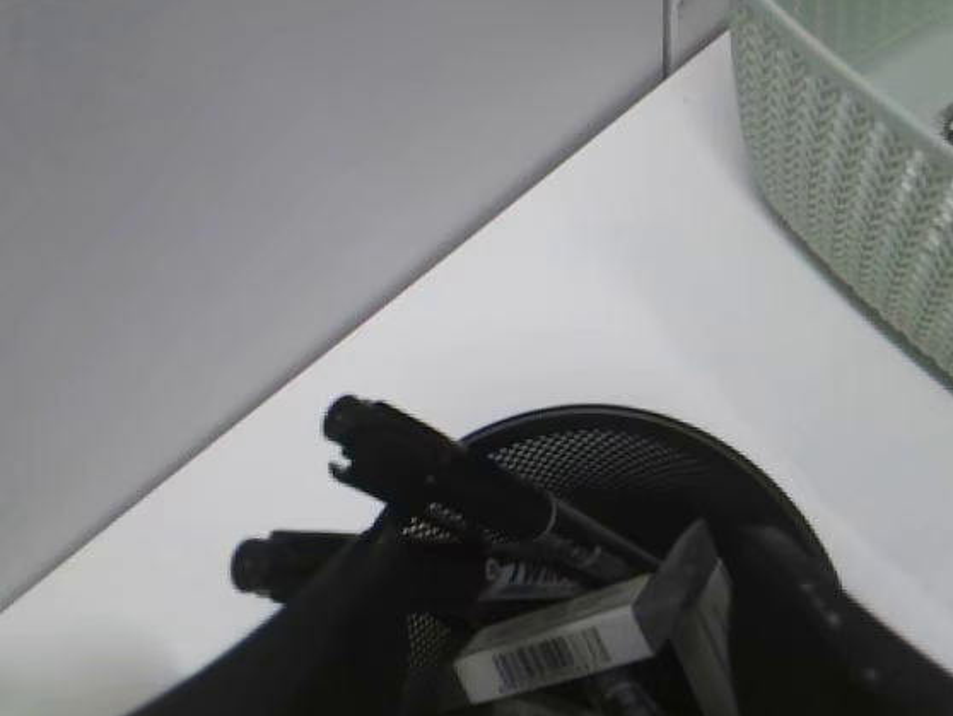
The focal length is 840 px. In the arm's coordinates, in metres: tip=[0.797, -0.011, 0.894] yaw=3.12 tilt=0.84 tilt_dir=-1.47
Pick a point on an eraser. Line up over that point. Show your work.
Eraser: pixel (590, 633)
Spot straight below the gripper: (580, 634)
Gap right in the picture: about 0.001 m
Gap up in the picture: about 0.000 m
Picture right, in the arm's axes = (cos(yaw), sin(yaw)) = (cos(3.12), sin(3.12)) = (-1.000, 0.022)
Picture up, in the arm's axes = (-sin(yaw), cos(yaw)) = (-0.022, -1.000)
Move = gap right * picture right + gap up * picture up = 0.001 * (-1.000, 0.022) + 0.000 * (-0.022, -1.000) = (-0.001, 0.000) m
Target = tip + move = (0.797, -0.011) + (-0.001, 0.000) = (0.796, -0.011) m
Distance to move = sqrt((-0.001)^2 + 0.000^2) = 0.001 m
Already lined up (within 0.02 m)? 0.001 < 0.02, so yes
